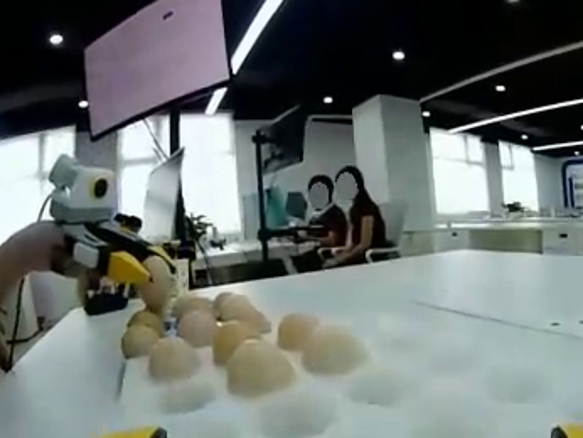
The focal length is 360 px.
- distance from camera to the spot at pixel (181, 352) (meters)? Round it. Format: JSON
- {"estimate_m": 0.23}
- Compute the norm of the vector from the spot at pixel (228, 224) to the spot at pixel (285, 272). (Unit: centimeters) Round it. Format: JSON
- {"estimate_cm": 264}
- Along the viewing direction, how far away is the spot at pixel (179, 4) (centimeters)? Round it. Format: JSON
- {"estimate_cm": 87}
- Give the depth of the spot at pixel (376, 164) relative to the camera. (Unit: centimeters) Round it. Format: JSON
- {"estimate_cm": 456}
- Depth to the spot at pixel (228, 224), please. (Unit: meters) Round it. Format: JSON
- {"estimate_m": 4.95}
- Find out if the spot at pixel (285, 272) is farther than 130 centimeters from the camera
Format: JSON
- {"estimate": true}
